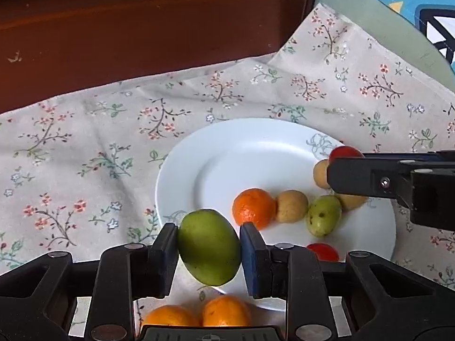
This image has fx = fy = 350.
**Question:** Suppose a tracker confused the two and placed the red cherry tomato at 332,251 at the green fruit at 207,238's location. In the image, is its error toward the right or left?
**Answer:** left

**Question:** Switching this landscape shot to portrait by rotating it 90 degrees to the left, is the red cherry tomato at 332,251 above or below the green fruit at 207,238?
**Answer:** above

